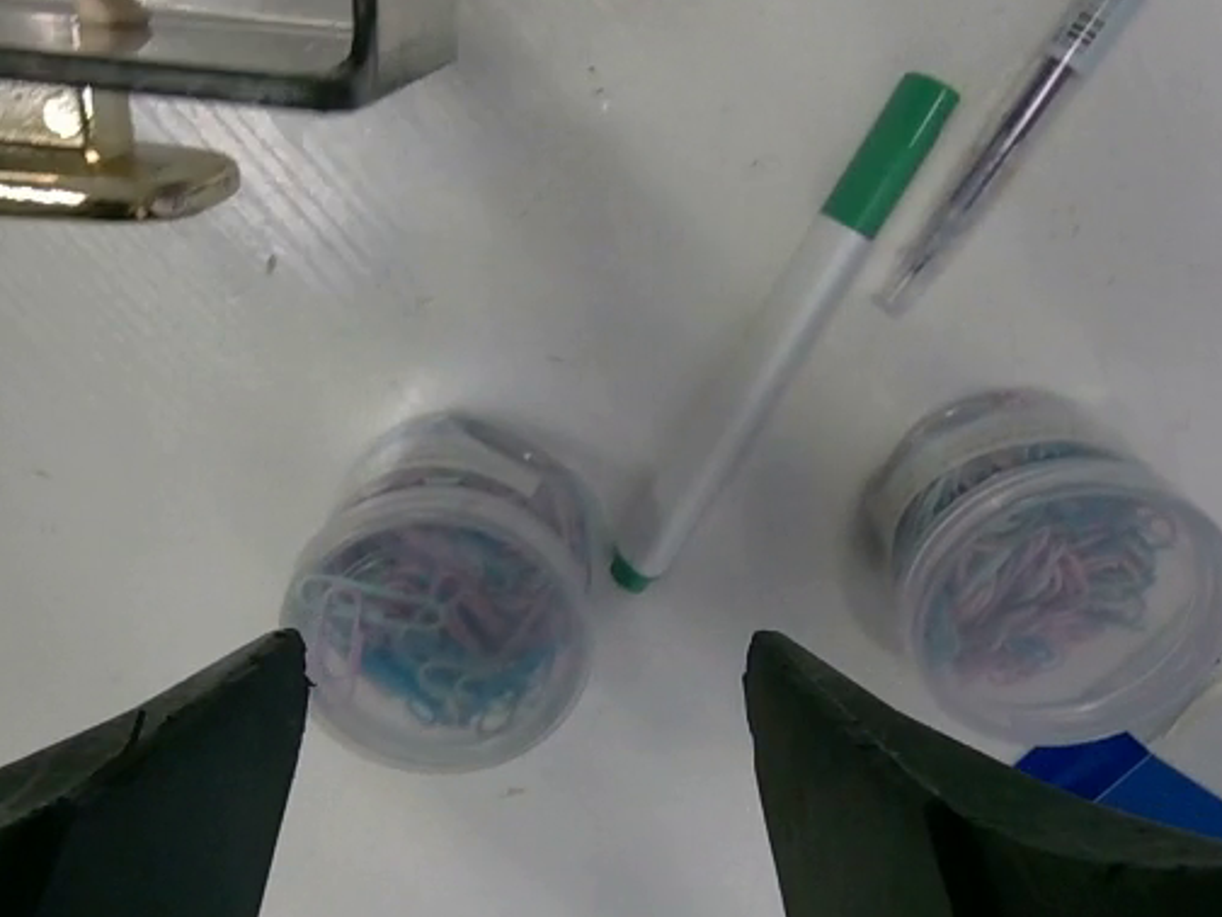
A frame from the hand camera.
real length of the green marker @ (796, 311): 13 cm
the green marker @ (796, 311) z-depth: 21 cm
